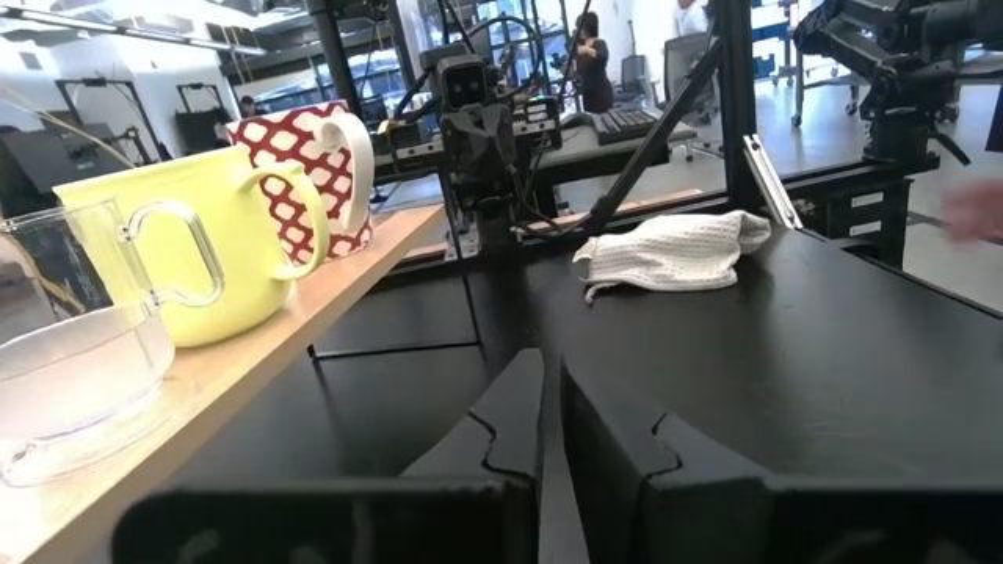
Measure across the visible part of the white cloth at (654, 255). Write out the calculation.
Real span ≈ 22.4 cm
Edge pixels: (574, 265), (763, 243)
Apparent span = √((763 − 574)² + (265 − 243)²) = 190 px
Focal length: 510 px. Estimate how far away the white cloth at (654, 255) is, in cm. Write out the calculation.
Depth = focal length × real span ÷ apparent span = 510 × 22.4 ÷ 190 = 60.1 cm
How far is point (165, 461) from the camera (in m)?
0.18
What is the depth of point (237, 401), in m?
0.22
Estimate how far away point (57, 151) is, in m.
3.85
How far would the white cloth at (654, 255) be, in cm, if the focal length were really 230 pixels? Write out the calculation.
Depth = focal length × real span ÷ apparent span = 230 × 22.4 ÷ 190 = 27.1 cm
